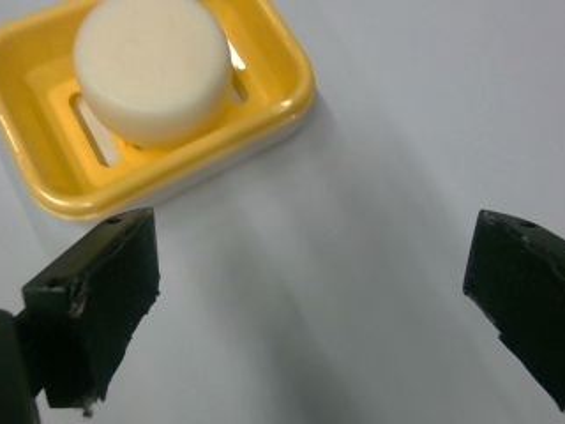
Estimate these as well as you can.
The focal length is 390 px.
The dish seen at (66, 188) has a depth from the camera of 16 cm.
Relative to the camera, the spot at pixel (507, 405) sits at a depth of 19 cm.
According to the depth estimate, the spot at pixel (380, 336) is 19 cm from the camera.
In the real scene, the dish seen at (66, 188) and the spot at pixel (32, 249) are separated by 4 cm, point to point.
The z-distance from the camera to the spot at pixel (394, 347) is 19 cm.
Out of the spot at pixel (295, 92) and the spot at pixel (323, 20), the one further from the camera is the spot at pixel (323, 20).
